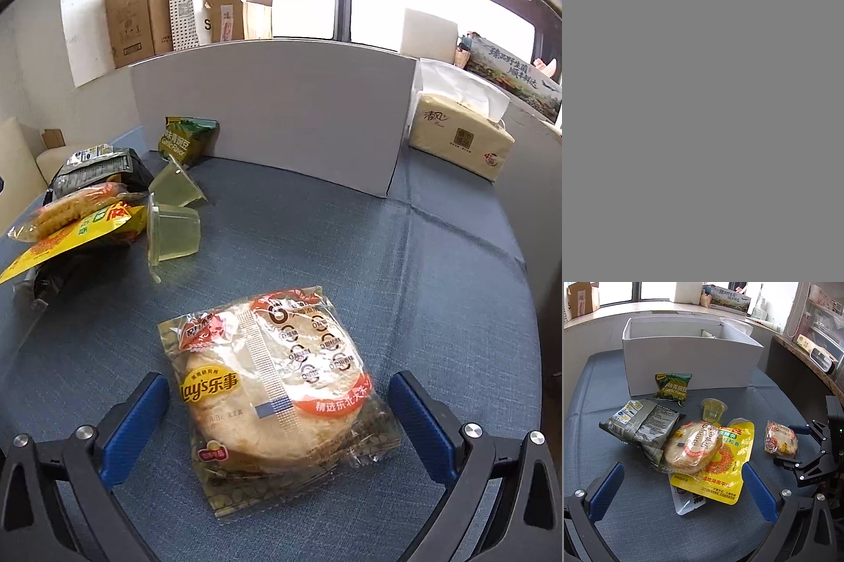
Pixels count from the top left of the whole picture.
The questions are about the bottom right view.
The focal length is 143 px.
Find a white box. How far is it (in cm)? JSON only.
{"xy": [687, 362], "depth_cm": 24.4}
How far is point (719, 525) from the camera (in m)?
0.146
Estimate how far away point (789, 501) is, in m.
0.053
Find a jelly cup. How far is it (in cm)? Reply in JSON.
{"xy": [713, 411], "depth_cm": 23.8}
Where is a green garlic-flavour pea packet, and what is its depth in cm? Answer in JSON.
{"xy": [674, 387], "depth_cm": 25.4}
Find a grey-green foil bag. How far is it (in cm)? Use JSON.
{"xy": [642, 425], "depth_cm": 18.5}
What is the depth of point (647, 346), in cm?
19.9
